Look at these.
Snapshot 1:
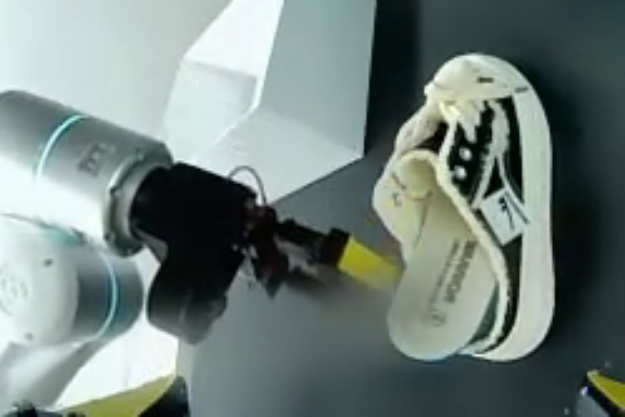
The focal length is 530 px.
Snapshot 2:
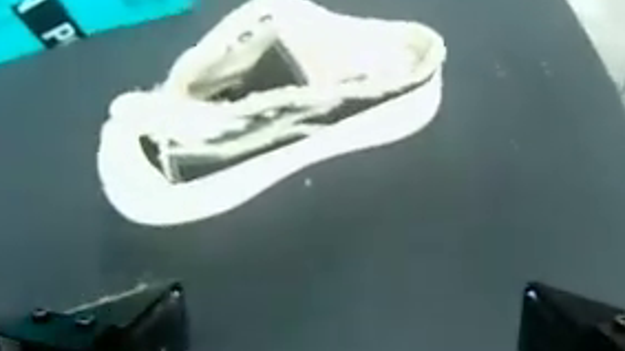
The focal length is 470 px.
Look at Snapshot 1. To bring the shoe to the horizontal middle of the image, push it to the left.
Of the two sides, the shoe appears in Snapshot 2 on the left.
